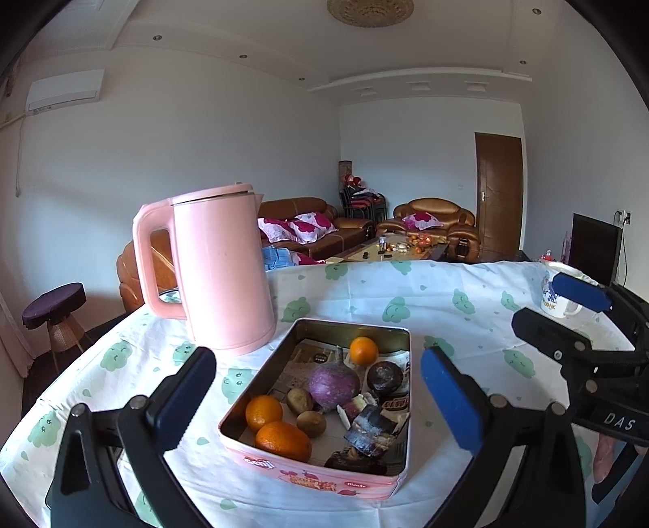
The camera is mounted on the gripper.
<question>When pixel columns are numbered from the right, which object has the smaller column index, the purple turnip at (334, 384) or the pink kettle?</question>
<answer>the purple turnip</answer>
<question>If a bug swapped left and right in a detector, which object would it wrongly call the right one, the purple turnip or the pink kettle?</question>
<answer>the pink kettle</answer>
